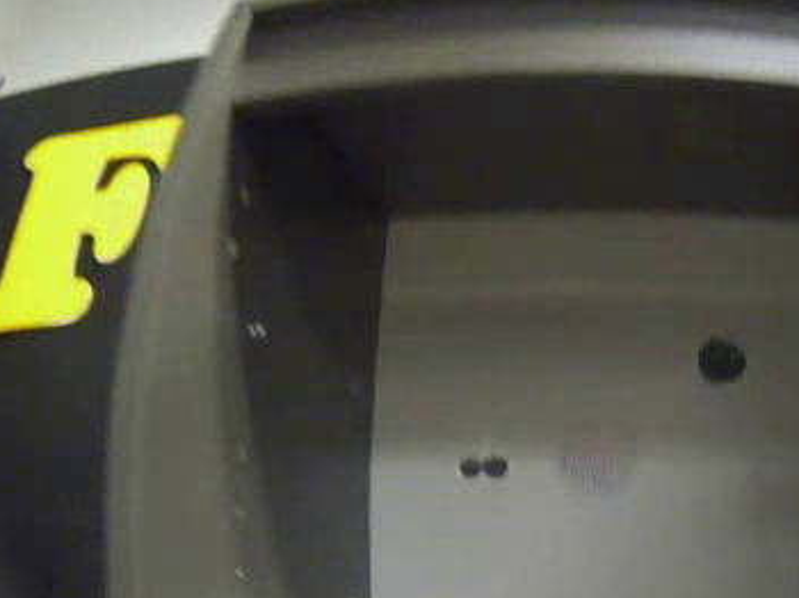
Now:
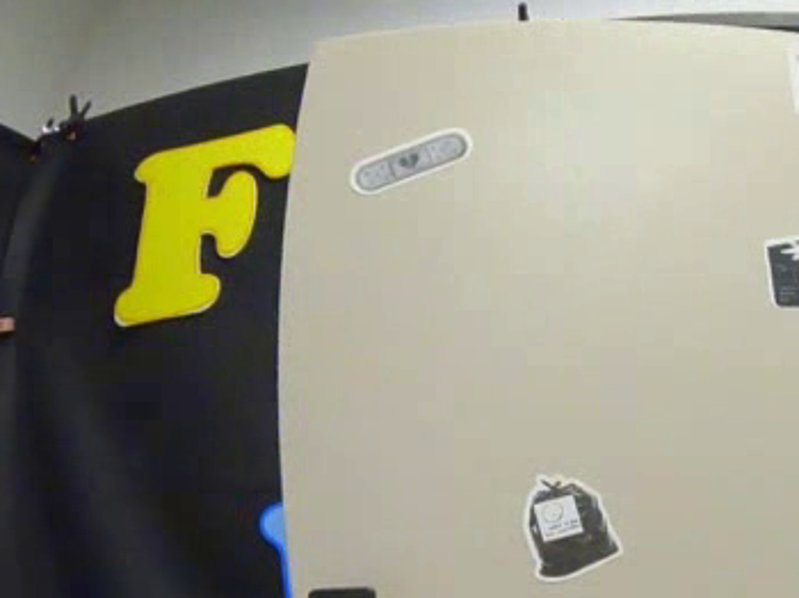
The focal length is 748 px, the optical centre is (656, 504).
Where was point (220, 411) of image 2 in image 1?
[71, 433]
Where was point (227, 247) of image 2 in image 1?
[106, 250]
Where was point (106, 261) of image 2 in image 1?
out of view
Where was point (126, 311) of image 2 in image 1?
out of view
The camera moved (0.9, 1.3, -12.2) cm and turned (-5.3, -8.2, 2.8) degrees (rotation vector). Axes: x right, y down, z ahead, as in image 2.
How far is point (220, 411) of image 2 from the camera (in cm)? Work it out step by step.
Match in image 1: (71, 433)
Lens distortion: too large to triangulate
Estimated depth ≈ 79.4 cm
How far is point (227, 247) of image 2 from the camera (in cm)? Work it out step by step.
Match in image 1: (106, 250)
Lens distortion: too large to triangulate
Estimated depth ≈ 78.7 cm
